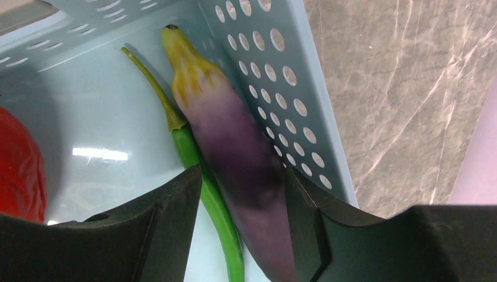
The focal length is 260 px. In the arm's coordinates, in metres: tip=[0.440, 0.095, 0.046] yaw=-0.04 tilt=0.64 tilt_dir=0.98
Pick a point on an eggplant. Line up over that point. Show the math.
Eggplant: at (244, 161)
Going straight down, the gripper lands at: (243, 171)
Error right in the image ≈ 0.000 m
Error up in the image ≈ 0.006 m
Image right, in the arm's axes = (cos(yaw), sin(yaw)) = (cos(-0.04), sin(-0.04)) = (0.999, -0.040)
Image up, in the arm's axes = (-sin(yaw), cos(yaw)) = (0.040, 0.999)
Move = error right * image right + error up * image up = 0.000 * (0.999, -0.040) + 0.006 * (0.040, 0.999) = (0.000, 0.006) m
Goal = tip + move = (0.440, 0.095) + (0.000, 0.006) = (0.440, 0.101) m
Length of the move = sqrt(0.000^2 + 0.006^2) = 0.006 m
Lined up already (within 0.02 m)? 0.006 < 0.02, so yes
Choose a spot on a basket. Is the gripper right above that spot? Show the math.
Basket: at (78, 94)
Going straight down, the gripper lands at: (243, 171)
Error right in the image ≈ -0.082 m
Error up in the image ≈ 0.045 m
Image right, in the arm's axes = (cos(yaw), sin(yaw)) = (cos(-0.04), sin(-0.04)) = (0.999, -0.040)
Image up, in the arm's axes = (-sin(yaw), cos(yaw)) = (0.040, 0.999)
Move = error right * image right + error up * image up = -0.082 * (0.999, -0.040) + 0.045 * (0.040, 0.999) = (-0.080, 0.048) m
Goal = tip + move = (0.440, 0.095) + (-0.080, 0.048) = (0.360, 0.143) m
Length of the move = sqrt((-0.080)^2 + 0.048^2) = 0.093 m
Lined up (within 0.02 m)? 0.093 >= 0.02, so no
